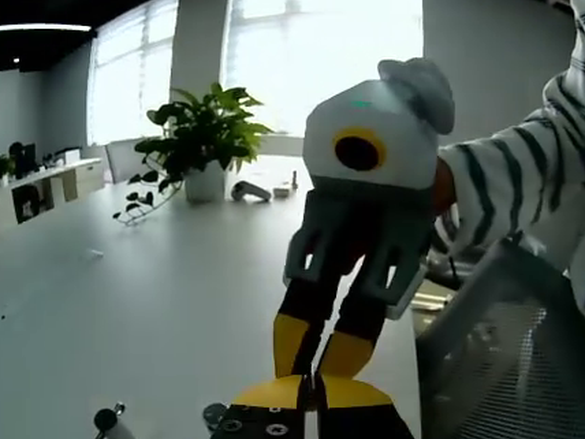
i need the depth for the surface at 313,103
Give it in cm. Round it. It's 238 cm away.
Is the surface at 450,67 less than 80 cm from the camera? no
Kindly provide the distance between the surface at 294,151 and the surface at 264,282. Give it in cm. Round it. approx 219 cm
